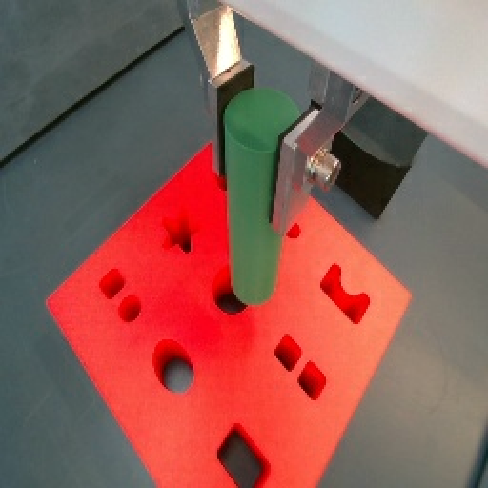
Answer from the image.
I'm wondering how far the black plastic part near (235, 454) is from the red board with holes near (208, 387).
My estimate is 6.0 centimeters.
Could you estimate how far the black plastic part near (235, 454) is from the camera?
25.4 centimeters from the camera.
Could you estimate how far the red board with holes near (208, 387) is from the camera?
Approximately 23.1 centimeters.
